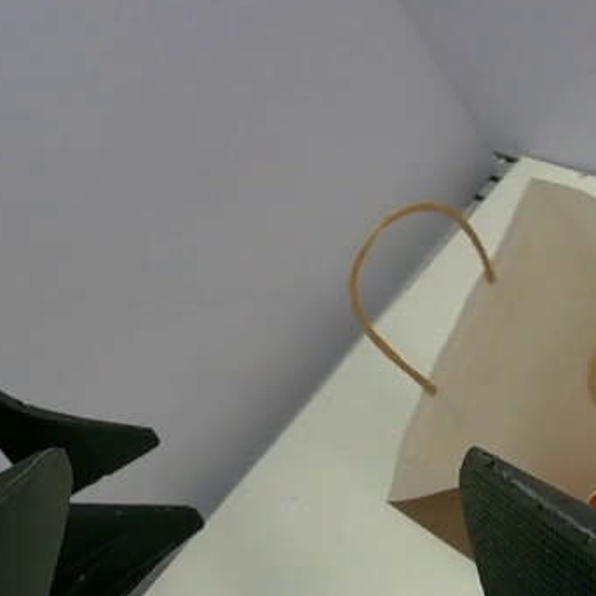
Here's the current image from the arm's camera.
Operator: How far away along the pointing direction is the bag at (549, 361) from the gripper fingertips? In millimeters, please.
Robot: 207 millimeters
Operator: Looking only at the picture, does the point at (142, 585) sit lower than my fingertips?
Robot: yes
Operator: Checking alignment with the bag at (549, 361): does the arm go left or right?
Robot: right
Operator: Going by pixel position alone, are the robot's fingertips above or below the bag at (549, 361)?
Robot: below
